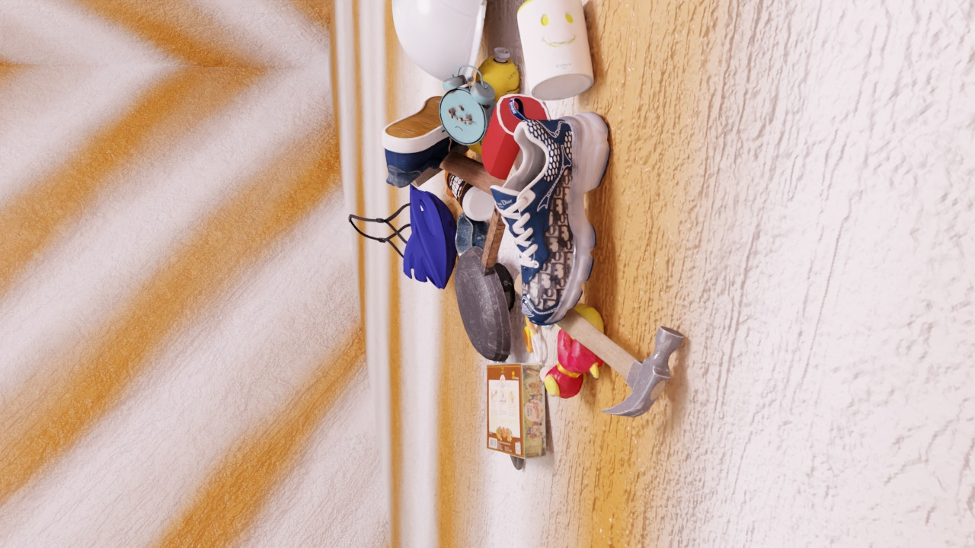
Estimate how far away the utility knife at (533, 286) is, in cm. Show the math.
Opposite edges: (537, 252), (539, 325)
True size across the line of sight ≈ 11.5 cm
Size in the image = √((539 - 537)² + (325 - 252)²) = 73 px
Focal length ≈ 700 px
Depth = focal length × true size / size in the image = 700 × 11.5 / 73 = 110.3 cm
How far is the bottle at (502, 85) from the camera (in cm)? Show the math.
Opposite edges: (490, 57), (479, 153)
True size across the line of sight ≈ 15.5 cm
Size in the image = √((490 - 479)² + (153 - 57)²) = 97 px
Depth = focal length × true size / size in the image = 700 × 15.5 / 97 = 111.9 cm
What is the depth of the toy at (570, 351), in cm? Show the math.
Opposite edges: (592, 307), (562, 398)
True size across the line of sight ≈ 12.5 cm
Size in the image = √((592 - 562)² + (398 - 307)²) = 96 px
Depth = focal length × true size / size in the image = 700 × 12.5 / 96 = 91.1 cm
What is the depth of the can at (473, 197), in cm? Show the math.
Opposite edges: (447, 189), (493, 210)
True size across the line of sight ≈ 9.2 cm
Size in the image = √((493 - 447)² + (210 - 189)²) = 51 px
Depth = focal length × true size / size in the image = 700 × 9.2 / 51 = 126.3 cm
